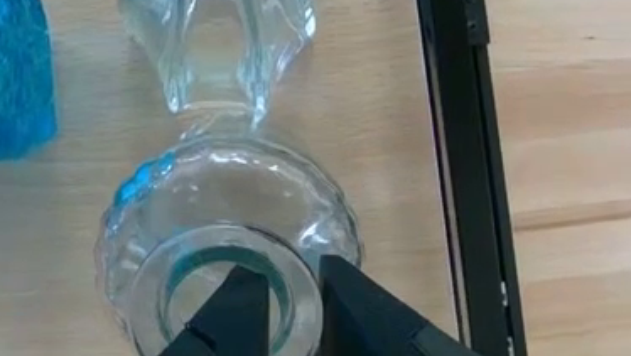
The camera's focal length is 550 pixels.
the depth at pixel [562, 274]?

0.362 m

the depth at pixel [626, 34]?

0.374 m

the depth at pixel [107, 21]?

0.192 m

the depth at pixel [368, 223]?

0.200 m

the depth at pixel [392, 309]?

0.082 m

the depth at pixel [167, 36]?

0.189 m

